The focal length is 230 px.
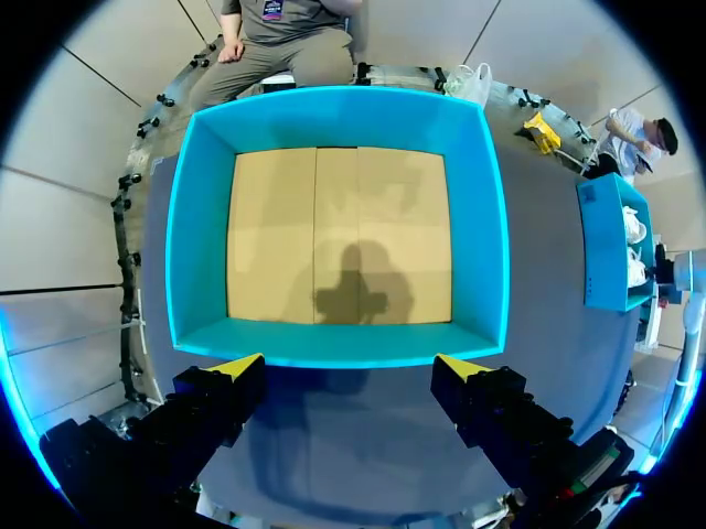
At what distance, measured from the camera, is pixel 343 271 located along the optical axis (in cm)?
33.9

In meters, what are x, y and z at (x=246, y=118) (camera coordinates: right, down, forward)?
(-0.140, -0.203, 0.242)

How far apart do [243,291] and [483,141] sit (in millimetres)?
394

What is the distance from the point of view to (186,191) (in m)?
0.224

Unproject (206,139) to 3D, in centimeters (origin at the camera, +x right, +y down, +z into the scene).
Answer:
(-20.2, -18.3, 24.2)

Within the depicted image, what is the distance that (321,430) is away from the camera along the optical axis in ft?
1.123

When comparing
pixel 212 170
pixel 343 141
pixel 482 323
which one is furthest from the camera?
pixel 343 141

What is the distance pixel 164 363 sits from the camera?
340 millimetres

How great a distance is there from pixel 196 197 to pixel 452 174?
36.9 centimetres

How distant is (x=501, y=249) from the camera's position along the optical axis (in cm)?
20.8

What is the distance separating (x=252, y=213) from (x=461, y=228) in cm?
31.7

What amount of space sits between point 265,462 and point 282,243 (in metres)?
0.453

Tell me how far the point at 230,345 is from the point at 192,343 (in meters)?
0.047

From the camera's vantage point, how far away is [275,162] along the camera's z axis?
0.336 meters

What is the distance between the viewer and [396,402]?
343 millimetres

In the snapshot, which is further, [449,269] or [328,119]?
[449,269]

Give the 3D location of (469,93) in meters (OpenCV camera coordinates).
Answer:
(0.742, -1.109, 1.005)

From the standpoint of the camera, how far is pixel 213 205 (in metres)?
0.290

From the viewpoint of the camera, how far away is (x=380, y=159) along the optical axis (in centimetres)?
33.8

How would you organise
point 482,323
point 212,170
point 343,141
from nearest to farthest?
1. point 482,323
2. point 212,170
3. point 343,141

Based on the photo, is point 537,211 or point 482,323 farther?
point 537,211

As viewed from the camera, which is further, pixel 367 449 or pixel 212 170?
pixel 367 449

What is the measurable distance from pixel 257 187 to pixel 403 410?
445 millimetres
